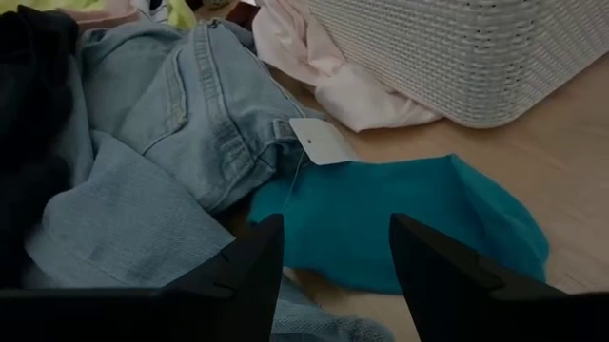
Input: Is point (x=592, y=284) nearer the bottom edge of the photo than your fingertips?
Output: Yes.
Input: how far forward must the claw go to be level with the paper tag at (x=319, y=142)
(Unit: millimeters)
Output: The approach-axis offset between the TCP and the paper tag at (x=319, y=142) is 82mm.
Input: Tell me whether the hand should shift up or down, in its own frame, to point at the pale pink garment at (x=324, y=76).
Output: In the tool frame, the vertical direction toward the pale pink garment at (x=324, y=76) is up.
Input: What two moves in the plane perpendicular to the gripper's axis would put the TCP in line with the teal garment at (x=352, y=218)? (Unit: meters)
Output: To line the gripper up with the teal garment at (x=352, y=218) in its own frame, it should move 0.015m right and 0.028m down.
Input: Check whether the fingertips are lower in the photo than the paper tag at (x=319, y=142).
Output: Yes.
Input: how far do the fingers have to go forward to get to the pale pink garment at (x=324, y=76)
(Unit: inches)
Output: Along the tool axis, the pale pink garment at (x=324, y=76) sits beyond the tool tip by 6.3in.
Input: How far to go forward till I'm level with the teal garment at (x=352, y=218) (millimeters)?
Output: In the gripper's forward direction, the gap from the tips to the teal garment at (x=352, y=218) measures 55mm.
